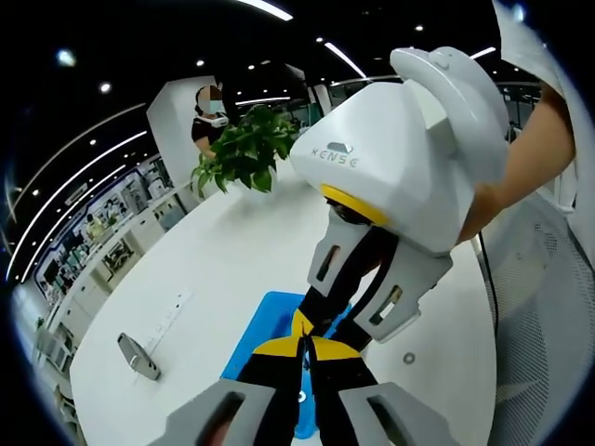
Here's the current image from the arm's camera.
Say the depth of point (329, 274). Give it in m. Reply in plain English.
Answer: Seen from the camera, point (329, 274) lies at a depth of 0.132 metres.
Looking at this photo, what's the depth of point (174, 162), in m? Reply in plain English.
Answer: Point (174, 162) lies at roughly 2.372 metres from the camera.
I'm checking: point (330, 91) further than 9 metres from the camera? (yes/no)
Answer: no
